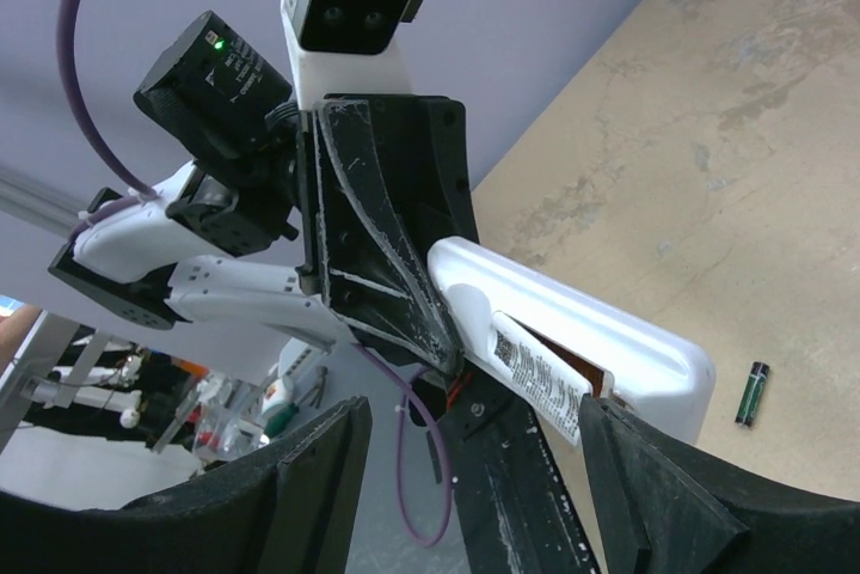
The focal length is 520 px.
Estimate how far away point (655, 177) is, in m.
0.494
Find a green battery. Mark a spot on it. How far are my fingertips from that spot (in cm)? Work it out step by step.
Where the fingertips would meet: at (474, 386), depth ≈ 14.8 cm
Green battery: at (757, 373), depth ≈ 33.8 cm
Forward = object depth - fingertip depth = 33.8 - 14.8 = 19.0 cm
Right of the fingertips ≈ 18.3 cm
Down from the fingertips ≈ 2.6 cm
Distance = √(forward² + right² + down²) = √(19.0² + 18.3² + 2.6²) = 26.5 cm
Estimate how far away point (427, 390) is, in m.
0.604
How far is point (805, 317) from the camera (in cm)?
33.8
